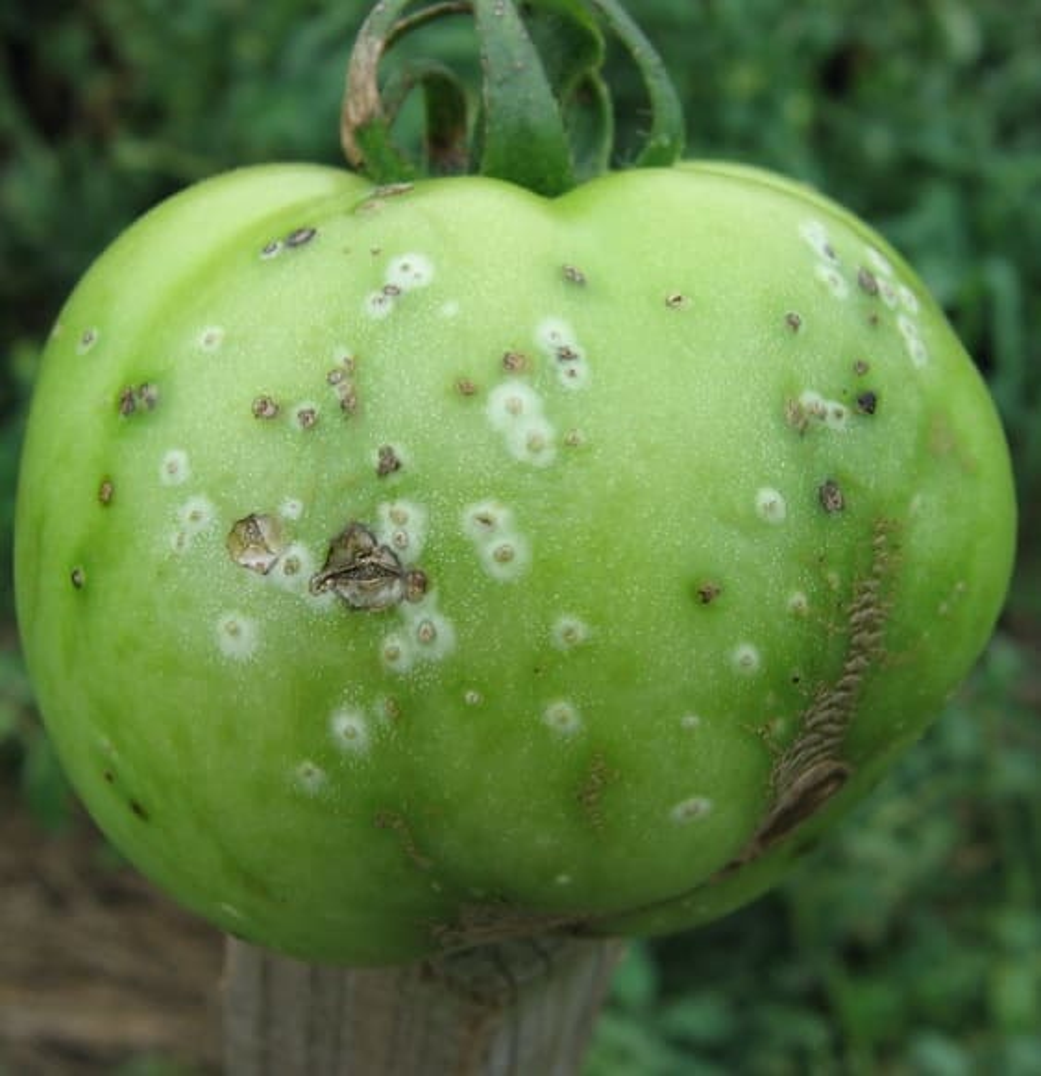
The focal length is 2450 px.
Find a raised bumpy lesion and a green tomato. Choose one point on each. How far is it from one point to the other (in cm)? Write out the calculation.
Raised bumpy lesion: pixel (829, 714), depth ≈ 21.1 cm
Green tomato: pixel (498, 550), depth ≈ 19.2 cm
Gap in the image plane ≈ 3.2 cm
Depth gap = 21.1 − 19.2 = 1.9 cm
Straight-line distance = √(gap in the image plane² + depth gap²) = √(3.2² + 1.9²) = 3.7 cm
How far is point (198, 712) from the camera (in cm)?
19.9
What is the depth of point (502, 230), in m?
0.201
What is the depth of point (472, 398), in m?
0.193
